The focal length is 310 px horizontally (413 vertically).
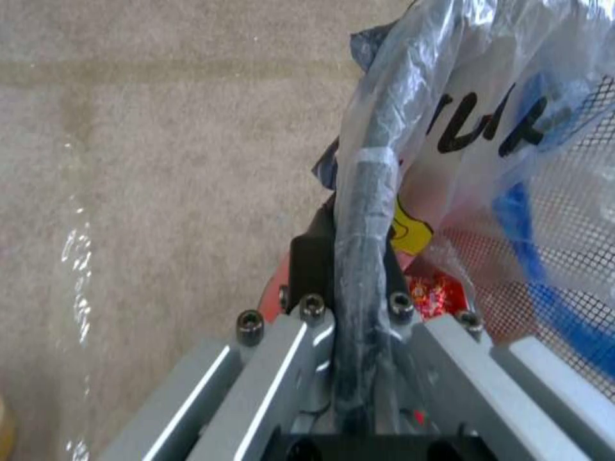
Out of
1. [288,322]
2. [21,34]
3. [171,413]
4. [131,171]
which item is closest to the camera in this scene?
[171,413]

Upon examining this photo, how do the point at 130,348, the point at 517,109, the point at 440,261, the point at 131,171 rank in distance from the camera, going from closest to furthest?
the point at 517,109 → the point at 440,261 → the point at 130,348 → the point at 131,171

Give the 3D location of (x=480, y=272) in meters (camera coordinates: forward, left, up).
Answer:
(0.225, -0.125, -0.023)

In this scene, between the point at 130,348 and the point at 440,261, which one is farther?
the point at 130,348

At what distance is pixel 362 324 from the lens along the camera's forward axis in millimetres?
94

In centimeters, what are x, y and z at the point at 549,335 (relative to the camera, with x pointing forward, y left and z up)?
(20.8, -16.3, -5.4)

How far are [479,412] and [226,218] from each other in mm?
449

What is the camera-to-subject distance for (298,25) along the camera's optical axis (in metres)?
0.706

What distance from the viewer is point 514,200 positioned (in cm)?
19.8

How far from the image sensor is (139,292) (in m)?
0.413

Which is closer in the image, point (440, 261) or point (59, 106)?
point (440, 261)

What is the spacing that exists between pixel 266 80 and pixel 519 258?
51.5 centimetres

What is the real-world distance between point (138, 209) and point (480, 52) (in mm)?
459

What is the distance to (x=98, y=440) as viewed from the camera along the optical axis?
34.5cm

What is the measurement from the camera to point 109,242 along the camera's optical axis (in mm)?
428

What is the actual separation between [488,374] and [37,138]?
60.3 centimetres

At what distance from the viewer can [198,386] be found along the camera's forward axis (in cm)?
7.6

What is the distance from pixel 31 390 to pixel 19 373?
0.070ft

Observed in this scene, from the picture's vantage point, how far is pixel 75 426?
1.131 feet

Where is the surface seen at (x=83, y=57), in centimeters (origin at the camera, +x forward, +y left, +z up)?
(53.5, 38.5, 22.2)

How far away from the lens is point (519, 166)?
171mm

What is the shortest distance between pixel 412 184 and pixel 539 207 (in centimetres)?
9.7

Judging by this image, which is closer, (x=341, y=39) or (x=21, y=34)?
(x=21, y=34)
